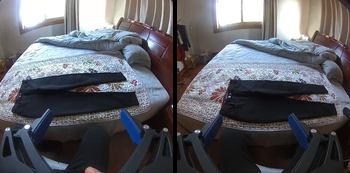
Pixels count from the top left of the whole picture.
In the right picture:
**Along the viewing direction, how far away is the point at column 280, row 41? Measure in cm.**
about 127.7 cm

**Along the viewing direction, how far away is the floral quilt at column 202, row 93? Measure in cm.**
about 51.9 cm

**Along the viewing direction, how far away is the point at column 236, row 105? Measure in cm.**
about 47.5 cm

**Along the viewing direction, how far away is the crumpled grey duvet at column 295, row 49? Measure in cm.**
about 105.7 cm

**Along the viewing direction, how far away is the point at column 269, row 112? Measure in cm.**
about 47.1 cm

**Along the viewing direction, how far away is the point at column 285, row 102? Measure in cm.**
about 53.8 cm

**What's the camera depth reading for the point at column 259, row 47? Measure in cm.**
about 129.4 cm

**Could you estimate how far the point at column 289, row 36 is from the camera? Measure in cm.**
about 192.6 cm

